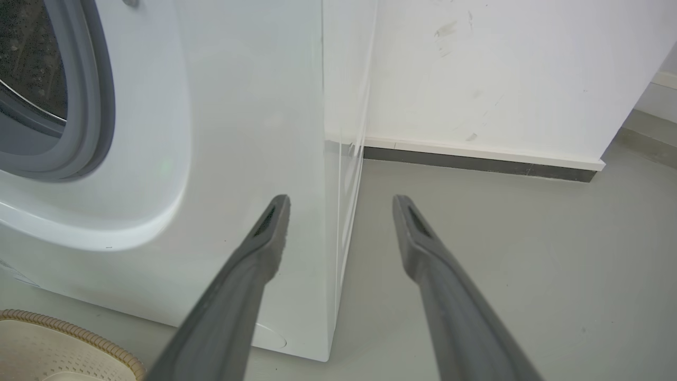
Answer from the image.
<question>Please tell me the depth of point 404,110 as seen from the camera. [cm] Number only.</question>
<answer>73.2</answer>
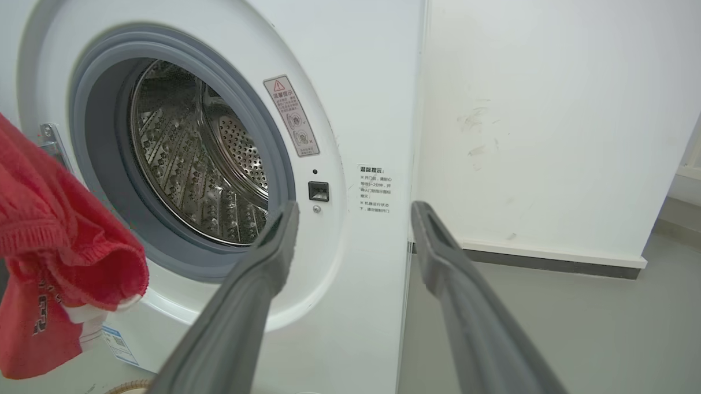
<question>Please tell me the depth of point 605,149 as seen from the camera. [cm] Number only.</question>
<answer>71.8</answer>
